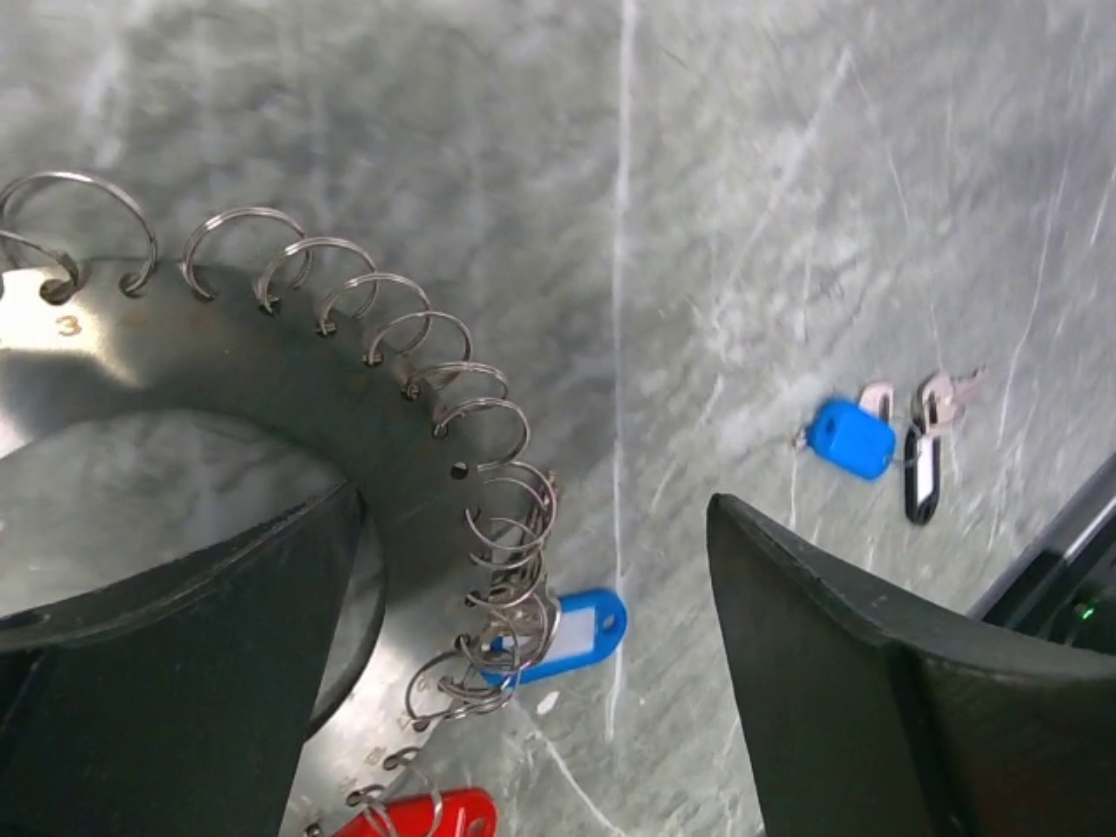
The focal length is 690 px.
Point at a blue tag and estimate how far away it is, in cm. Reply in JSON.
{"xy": [590, 632], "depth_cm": 19.8}
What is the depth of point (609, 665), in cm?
20.9
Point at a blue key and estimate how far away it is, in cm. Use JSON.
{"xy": [846, 435], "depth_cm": 23.7}
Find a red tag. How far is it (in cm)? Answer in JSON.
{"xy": [466, 809], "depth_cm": 18.9}
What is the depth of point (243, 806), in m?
0.099
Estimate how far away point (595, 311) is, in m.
0.177
